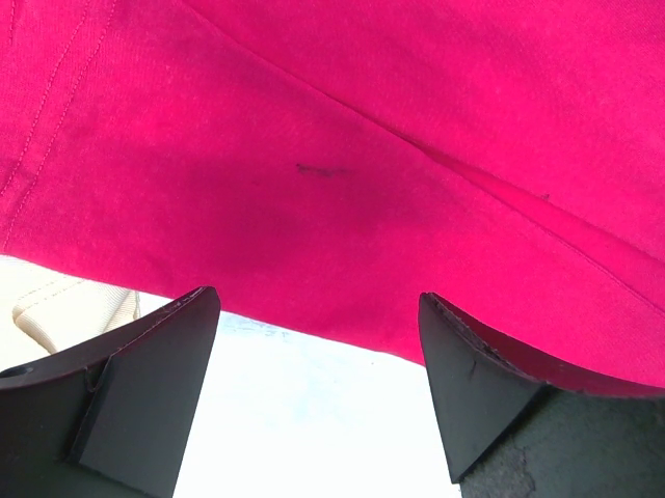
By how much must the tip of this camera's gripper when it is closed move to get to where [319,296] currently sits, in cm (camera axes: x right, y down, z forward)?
(0.0, 0.4, 5.4)

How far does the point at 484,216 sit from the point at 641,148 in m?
0.08

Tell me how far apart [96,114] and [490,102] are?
0.520 ft

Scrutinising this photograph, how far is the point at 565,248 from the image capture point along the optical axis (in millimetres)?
210

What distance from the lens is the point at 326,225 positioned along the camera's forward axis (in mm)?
188

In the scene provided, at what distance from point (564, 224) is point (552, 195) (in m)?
0.02

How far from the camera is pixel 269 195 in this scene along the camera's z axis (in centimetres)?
17.8

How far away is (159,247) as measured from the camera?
7.00 inches

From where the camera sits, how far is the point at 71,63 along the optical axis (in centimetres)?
14.4

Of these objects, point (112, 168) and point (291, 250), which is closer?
point (112, 168)

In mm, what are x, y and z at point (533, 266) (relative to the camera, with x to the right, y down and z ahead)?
(107, 7, 214)

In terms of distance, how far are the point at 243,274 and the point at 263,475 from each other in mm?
156

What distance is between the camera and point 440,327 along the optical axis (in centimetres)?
12.0

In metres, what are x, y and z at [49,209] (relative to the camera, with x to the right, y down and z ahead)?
(-0.114, -0.018, 0.163)

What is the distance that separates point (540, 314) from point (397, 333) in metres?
0.09

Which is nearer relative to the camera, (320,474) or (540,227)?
(540,227)

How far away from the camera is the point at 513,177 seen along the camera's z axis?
0.618 feet

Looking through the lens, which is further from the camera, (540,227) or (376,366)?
(376,366)

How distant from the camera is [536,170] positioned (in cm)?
18.8

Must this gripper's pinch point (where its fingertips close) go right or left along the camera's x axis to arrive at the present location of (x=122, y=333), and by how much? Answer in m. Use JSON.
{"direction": "left", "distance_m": 0.046}

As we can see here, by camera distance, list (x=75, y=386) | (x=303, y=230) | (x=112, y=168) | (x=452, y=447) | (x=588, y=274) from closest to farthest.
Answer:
(x=75, y=386) → (x=452, y=447) → (x=112, y=168) → (x=303, y=230) → (x=588, y=274)

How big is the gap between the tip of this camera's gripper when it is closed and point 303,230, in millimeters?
48

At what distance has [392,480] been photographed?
0.29 metres

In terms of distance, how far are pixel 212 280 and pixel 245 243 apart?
0.079ft

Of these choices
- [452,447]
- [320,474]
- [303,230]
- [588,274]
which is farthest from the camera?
[320,474]

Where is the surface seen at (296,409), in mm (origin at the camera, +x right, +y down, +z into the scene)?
(-20, 93, 244)

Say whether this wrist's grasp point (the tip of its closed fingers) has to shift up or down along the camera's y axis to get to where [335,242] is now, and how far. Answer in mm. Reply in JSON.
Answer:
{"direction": "up", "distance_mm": 22}
